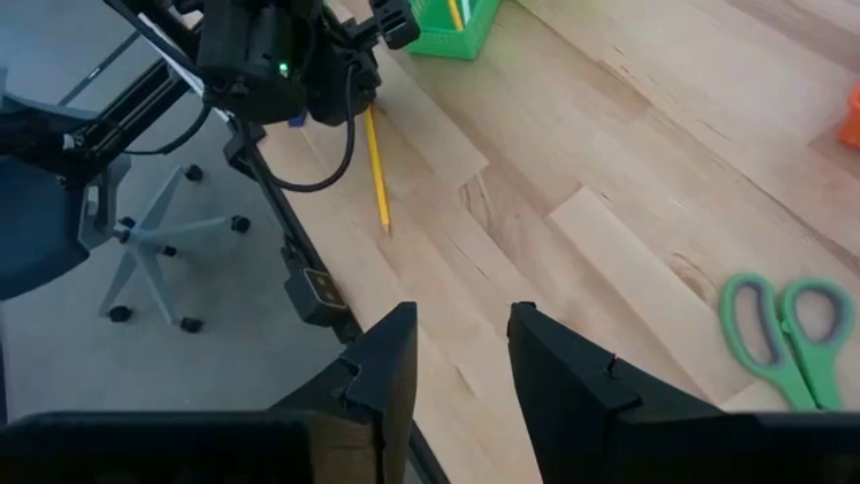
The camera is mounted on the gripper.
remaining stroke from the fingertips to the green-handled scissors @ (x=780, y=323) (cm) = 16.8
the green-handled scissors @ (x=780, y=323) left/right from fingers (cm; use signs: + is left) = -23.6
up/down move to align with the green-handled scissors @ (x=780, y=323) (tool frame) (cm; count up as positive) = -10.1
